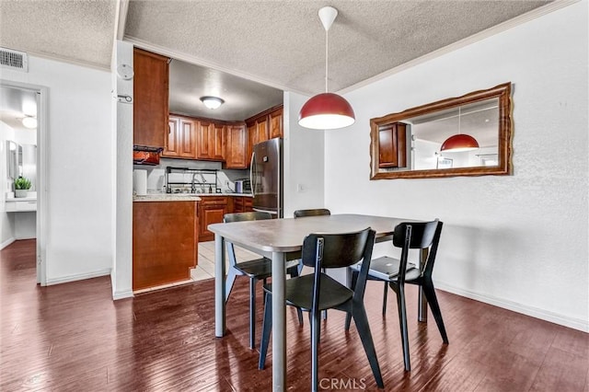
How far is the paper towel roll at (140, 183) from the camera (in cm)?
316.0
